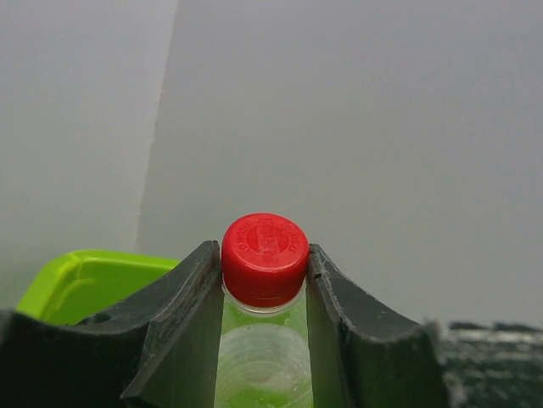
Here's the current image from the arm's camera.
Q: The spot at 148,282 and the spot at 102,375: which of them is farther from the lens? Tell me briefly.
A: The spot at 148,282, I'd say.
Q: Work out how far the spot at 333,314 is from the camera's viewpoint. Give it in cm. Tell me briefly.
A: Somewhere near 7.6 centimetres.
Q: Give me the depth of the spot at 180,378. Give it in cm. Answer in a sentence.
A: The depth is 8.1 centimetres.
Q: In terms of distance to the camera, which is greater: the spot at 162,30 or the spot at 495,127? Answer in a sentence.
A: My answer is the spot at 162,30.
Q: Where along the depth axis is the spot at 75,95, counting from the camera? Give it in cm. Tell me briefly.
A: Somewhere near 35.0 centimetres.
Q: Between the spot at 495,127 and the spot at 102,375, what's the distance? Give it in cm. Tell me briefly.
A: Somewhere around 41.3 centimetres.
